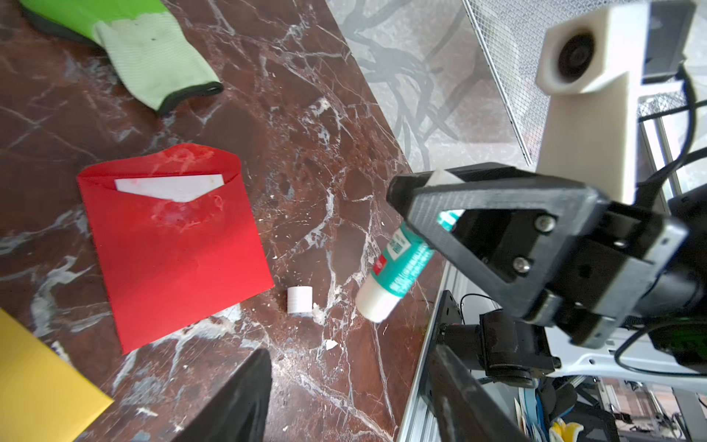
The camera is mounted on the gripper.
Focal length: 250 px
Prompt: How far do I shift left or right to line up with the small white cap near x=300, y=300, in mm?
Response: 48 mm left or so.

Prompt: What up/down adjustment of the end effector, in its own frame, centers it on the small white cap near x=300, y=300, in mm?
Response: It's 81 mm down.

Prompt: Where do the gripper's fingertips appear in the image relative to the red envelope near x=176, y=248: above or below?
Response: In the image, the gripper's fingertips are below the red envelope near x=176, y=248.

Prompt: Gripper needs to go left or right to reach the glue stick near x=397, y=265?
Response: Easy: right.

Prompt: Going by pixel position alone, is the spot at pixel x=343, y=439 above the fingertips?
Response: Nope.

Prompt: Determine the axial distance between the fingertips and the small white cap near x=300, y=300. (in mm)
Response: Still 114 mm.

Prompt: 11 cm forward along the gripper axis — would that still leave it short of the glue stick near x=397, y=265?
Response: nope

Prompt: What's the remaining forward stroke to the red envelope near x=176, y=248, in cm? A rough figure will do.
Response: Looks like 10 cm.

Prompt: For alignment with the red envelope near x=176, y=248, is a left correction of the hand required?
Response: yep

